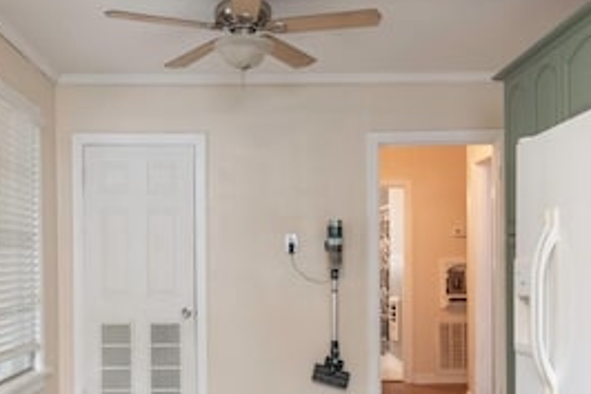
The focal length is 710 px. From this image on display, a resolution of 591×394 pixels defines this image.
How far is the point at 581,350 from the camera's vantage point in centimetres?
226

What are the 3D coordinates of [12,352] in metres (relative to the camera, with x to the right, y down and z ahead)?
(-1.56, 0.86, 3.73)

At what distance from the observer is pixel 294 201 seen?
482 cm

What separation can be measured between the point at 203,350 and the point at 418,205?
3418 mm

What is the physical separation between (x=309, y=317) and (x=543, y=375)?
2.47 m

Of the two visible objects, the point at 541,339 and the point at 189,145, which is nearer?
the point at 541,339

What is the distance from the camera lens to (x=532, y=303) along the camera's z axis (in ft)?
8.15

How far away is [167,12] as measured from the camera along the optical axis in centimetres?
361

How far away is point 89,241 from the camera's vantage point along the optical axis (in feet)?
15.6

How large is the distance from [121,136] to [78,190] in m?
0.46

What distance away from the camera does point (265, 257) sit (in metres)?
4.79

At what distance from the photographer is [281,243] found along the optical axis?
4798 mm

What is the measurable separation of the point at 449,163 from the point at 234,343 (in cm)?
362

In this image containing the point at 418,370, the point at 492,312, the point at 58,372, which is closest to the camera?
the point at 58,372

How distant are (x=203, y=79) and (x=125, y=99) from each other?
0.55m

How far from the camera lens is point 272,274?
15.7 ft

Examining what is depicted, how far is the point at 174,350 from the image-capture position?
187 inches

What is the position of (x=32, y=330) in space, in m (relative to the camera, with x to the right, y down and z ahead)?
(-1.59, 0.80, 4.10)

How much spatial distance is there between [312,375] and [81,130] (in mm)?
2288

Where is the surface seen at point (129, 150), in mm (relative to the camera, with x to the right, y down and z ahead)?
(-1140, -312, 4820)

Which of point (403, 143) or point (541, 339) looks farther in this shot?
point (403, 143)

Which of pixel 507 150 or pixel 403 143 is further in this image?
pixel 403 143

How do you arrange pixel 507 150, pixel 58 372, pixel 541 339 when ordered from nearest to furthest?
1. pixel 541 339
2. pixel 507 150
3. pixel 58 372
